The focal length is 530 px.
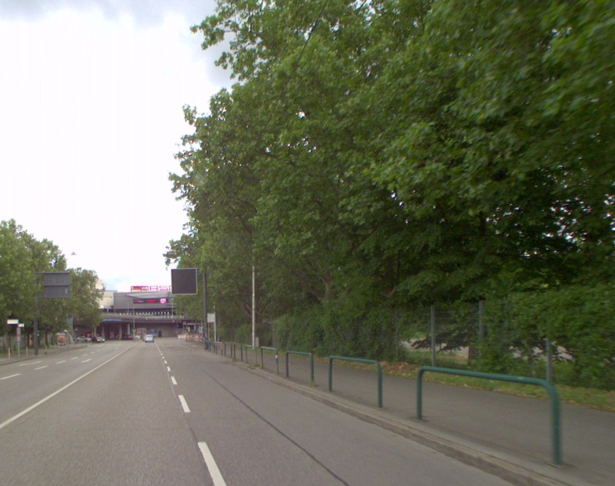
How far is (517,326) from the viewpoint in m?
14.6

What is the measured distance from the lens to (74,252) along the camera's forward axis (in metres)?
39.3

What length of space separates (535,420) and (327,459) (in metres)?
3.98

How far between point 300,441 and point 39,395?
851 cm

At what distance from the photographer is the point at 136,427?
802cm

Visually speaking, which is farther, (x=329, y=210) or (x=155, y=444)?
(x=329, y=210)

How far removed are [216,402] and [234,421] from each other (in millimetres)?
2662

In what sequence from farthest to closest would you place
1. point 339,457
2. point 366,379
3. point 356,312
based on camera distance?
point 356,312
point 366,379
point 339,457

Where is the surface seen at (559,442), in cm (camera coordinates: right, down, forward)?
(301, 248, 726)

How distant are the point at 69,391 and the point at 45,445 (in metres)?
7.28

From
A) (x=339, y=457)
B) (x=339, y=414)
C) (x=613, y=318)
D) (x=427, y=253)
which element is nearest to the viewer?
(x=339, y=457)

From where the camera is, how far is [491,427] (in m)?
8.32

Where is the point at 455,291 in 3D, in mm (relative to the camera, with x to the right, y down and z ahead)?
(4468, 1631, 18597)

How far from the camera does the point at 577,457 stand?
651cm

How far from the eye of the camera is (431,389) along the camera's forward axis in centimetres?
1325

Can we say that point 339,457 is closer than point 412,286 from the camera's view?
Yes

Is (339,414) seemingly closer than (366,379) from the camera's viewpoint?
Yes

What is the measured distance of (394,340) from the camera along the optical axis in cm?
2100

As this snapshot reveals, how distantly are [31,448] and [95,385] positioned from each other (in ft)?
30.8

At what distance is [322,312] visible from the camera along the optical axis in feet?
94.7

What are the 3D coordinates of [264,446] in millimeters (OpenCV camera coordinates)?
(-581, 2705, 6955)

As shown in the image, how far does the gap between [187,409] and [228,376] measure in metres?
8.74

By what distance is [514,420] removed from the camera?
8.99 metres
